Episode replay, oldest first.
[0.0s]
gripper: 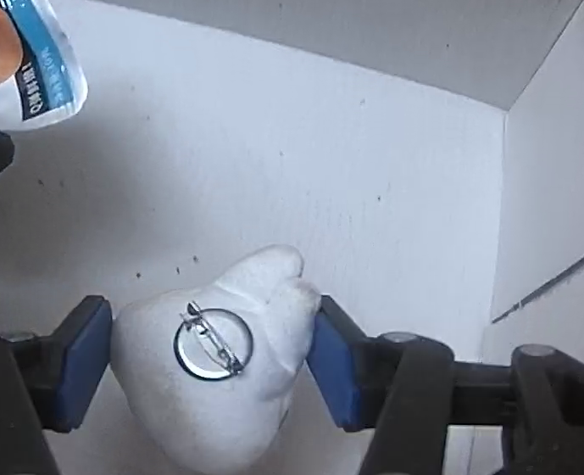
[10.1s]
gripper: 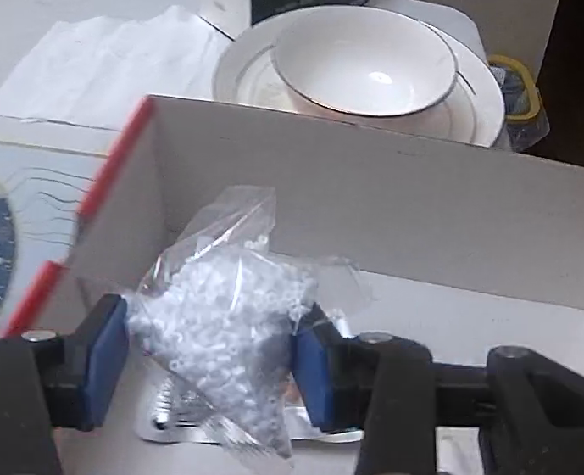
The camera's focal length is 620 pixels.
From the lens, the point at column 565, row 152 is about 1614 mm away.
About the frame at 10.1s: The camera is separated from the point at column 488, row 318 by 365 mm.
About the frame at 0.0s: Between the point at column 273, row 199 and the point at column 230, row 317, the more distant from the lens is the point at column 273, row 199.
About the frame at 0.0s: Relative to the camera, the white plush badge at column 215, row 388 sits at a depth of 134 mm.
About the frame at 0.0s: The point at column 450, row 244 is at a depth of 239 mm.
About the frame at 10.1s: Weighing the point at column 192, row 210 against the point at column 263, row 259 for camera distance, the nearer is the point at column 263, row 259.
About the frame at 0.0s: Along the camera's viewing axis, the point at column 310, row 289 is 148 mm out.
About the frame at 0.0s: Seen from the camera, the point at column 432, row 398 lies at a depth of 88 mm.
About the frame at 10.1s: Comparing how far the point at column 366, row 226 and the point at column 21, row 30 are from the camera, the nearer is the point at column 366, row 226.
